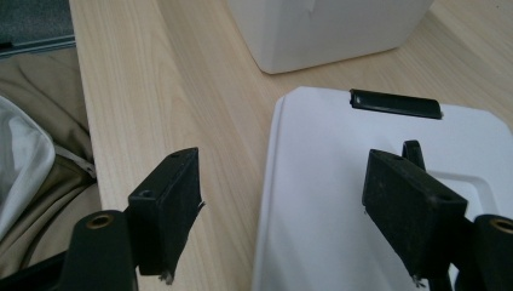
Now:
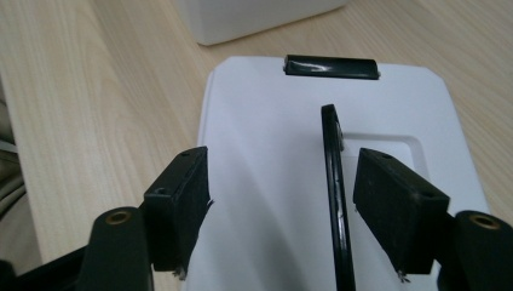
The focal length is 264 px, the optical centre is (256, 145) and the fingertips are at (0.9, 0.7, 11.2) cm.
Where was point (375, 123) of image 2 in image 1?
[439, 160]
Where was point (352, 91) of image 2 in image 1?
[416, 128]
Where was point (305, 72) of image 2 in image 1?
[371, 106]
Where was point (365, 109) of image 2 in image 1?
[430, 147]
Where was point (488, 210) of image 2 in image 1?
out of view
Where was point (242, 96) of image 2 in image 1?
[311, 124]
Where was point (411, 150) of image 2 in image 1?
[478, 192]
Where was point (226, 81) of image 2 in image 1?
[297, 109]
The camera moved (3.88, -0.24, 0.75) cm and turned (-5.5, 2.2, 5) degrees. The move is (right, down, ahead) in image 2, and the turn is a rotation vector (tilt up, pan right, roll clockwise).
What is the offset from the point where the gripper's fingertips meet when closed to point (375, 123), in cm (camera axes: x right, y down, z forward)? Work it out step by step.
Same point in image 1: (439, 160)
Lens distortion: small
Corrected for the turn = (439, 160) rotated by (5.5, -2.2, -5) degrees = (424, 119)
Disparity in x = 424 − 375 = 49 px
Pixels from centre = 424 − 256 = 168 px
Depth = (focal length × move right − pixels from centre × move ahead) ÷ disparity = (264 × 3.88 − 168 × 0.75) ÷ 49 = (1024.32 − 126) ÷ 49 = 898.32 ÷ 49 = 18.3 cm
Right of the camera = (x − centre x) × depth ÷ focal length = (375 − 256) × 18.3 ÷ 264 = 8.2 cm
Down from the camera = (y − centre y) × depth ÷ focal length = (123 − 145) × 18.3 ÷ 264 = -1.5 cm
Offset = (right, down, depth) − fingertips = (8.2, -1.5, 18.3) − (0.9, 0.7, 11.2) = (7.3, -2.2, 7.1) cm
Is that point where the fingertips would close? no
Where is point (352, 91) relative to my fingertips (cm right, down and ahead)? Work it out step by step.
Same point in image 1: (416, 128)
Lens distortion: small
Corrected for the turn = (416, 128) rotated by (5.5, -2.2, -5) degrees = (401, 90)
Disparity in x = 401 − 352 = 49 px
Pixels from centre = 401 − 256 = 145 px
Depth = (focal length × move right − pixels from centre × move ahead) ÷ disparity = (264 × 3.88 − 145 × 0.75) ÷ 49 = (1024.32 − 108.75) ÷ 49 = 915.57 ÷ 49 = 18.7 cm
Right of the camera = (x − centre x) × depth ÷ focal length = (352 − 256) × 18.7 ÷ 264 = 6.8 cm
Down from the camera = (y − centre y) × depth ÷ focal length = (91 − 145) × 18.7 ÷ 264 = -3.8 cm
Offset = (right, down, depth) − fingertips = (6.8, -3.8, 18.7) − (0.9, 0.7, 11.2) = (5.9, -4.5, 7.5) cm
Is that point where the fingertips would close? no
